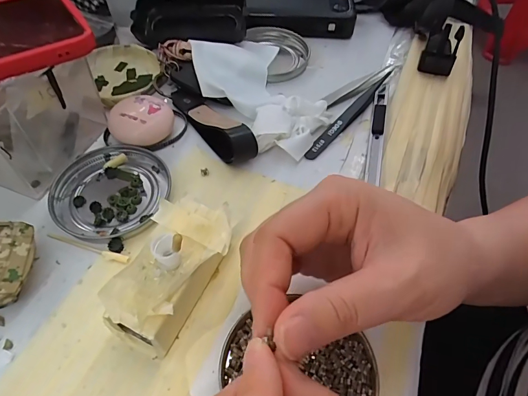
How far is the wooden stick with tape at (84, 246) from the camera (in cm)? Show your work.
Opposite edges: (47, 235), (128, 261)
True size parallel to the image plane ~ 5.4 cm
Size in the image = sqrt((128 - 47)**2 + (261 - 235)**2) = 85 px
Focal length ~ 370 px
Distance = focal length * true size / size in the image = 370 * 5.4 / 85 = 23.5 cm
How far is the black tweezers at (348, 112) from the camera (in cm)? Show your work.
Opposite edges: (393, 70), (305, 157)
True size parallel to the image plane ~ 10.4 cm
Size in the image = sqrt((393 - 305)**2 + (157 - 70)**2) = 124 px
Distance = focal length * true size / size in the image = 370 * 10.4 / 124 = 31.0 cm
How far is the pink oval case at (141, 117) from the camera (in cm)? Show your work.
Opposite edges: (107, 121), (174, 121)
True size parallel to the image plane ~ 5.2 cm
Size in the image = 174 - 107 = 67 px
Distance = focal length * true size / size in the image = 370 * 5.2 / 67 = 28.7 cm
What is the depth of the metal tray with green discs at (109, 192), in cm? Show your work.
Opposite edges: (47, 193), (169, 193)
True size parallel to the image plane ~ 8.6 cm
Size in the image = 169 - 47 = 122 px
Distance = focal length * true size / size in the image = 370 * 8.6 / 122 = 26.1 cm
